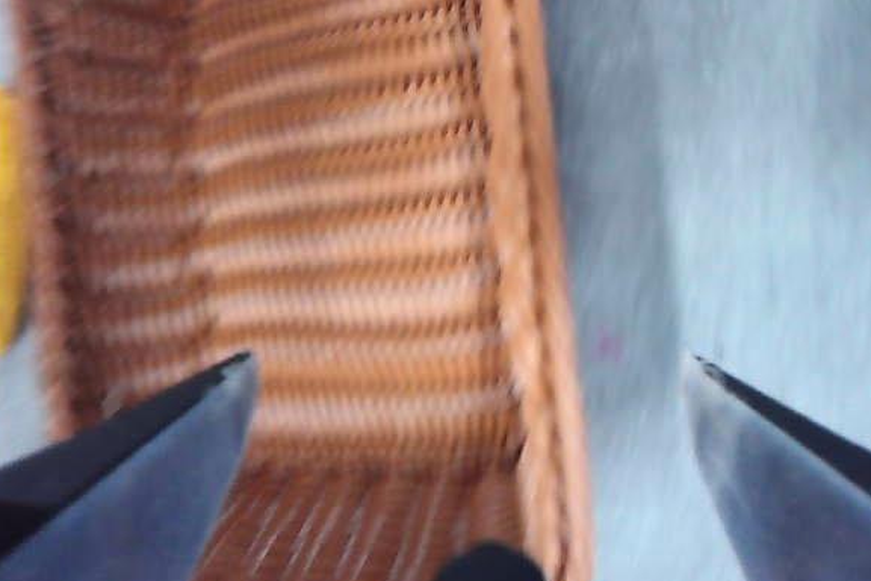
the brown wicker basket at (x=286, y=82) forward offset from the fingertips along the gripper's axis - 154 mm.
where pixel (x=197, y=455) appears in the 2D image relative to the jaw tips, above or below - Below.
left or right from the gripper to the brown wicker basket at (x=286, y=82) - Left.
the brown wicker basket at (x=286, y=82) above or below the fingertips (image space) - Above.
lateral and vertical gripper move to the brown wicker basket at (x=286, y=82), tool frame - Left: 75 mm, up: 33 mm.
